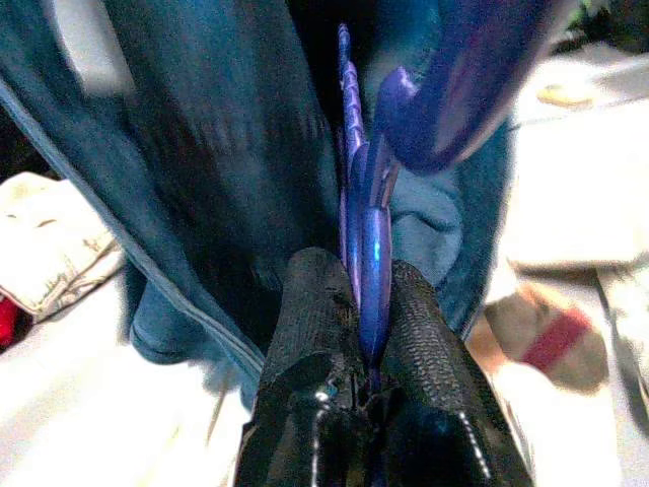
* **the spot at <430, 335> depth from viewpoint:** 6.5 cm
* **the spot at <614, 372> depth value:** 23.1 cm
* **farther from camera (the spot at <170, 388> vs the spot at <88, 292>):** the spot at <88, 292>
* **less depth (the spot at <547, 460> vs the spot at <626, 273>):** the spot at <547, 460>
